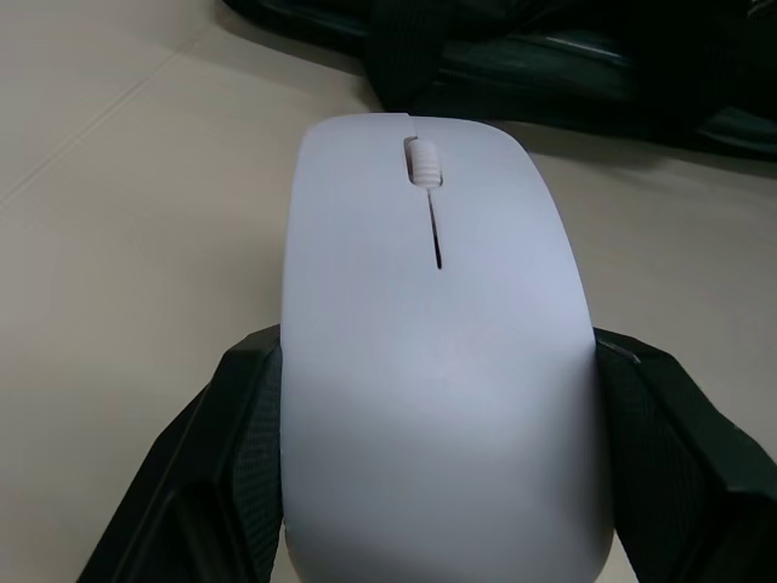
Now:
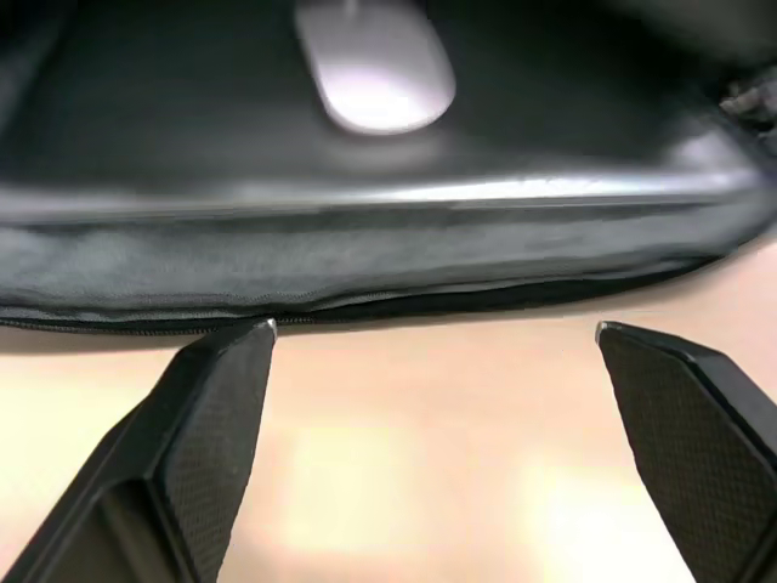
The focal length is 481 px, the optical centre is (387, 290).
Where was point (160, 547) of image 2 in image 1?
on the gripper
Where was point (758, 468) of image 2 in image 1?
on the gripper
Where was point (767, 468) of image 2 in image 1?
on the gripper
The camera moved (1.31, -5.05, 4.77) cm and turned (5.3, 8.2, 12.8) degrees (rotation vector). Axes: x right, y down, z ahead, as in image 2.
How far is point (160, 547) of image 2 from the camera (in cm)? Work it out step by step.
Match in image 1: it moves with the camera, so can't triangulate
Depth ≈ 5.9 cm
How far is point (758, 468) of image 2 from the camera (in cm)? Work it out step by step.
Match in image 1: it moves with the camera, so can't triangulate
Depth ≈ 5.8 cm
